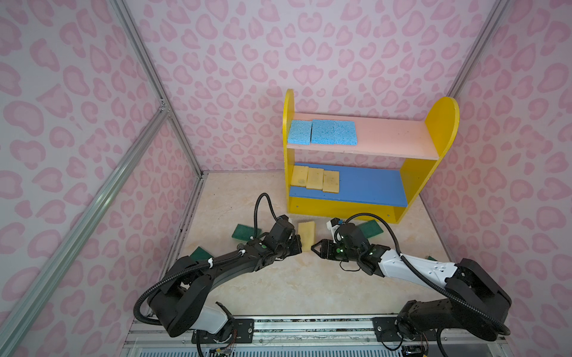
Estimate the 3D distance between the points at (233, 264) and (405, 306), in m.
0.544
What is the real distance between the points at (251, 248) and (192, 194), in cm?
73.0
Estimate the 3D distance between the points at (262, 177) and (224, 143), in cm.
25.8
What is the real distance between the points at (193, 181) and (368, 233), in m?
0.952
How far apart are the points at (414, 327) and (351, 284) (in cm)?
25.3
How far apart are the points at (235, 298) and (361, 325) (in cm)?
45.4
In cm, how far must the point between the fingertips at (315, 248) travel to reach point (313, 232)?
6.4
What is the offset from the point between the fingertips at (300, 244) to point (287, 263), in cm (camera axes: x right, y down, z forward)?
-5.1, 8.5, 3.0
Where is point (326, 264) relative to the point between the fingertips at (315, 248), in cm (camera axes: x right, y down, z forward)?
4.8, 7.8, 5.4
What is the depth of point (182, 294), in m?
0.464
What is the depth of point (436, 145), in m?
0.746
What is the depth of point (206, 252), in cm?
91.7
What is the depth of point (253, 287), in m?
0.845
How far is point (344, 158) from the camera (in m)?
1.211
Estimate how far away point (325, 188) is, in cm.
95.6
